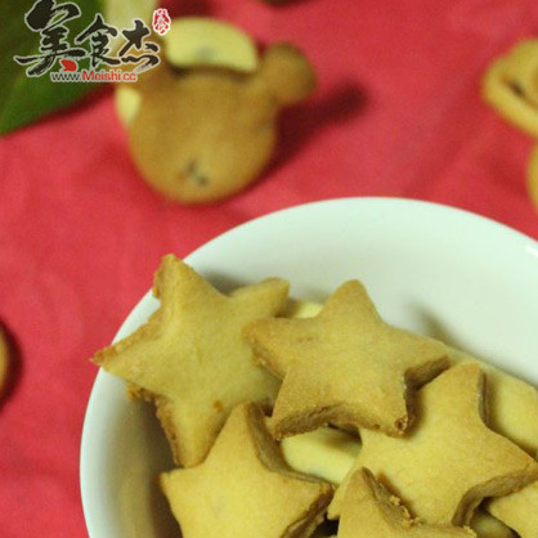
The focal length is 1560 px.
the point at 200,215 → the mickey mouse shaped cookie at 214,122 length (m) ... 0.024
measured depth of the mickey mouse shaped cookie at 214,122 (m) ... 0.362
the point at 200,215 distance from viewpoint (m) ... 0.375
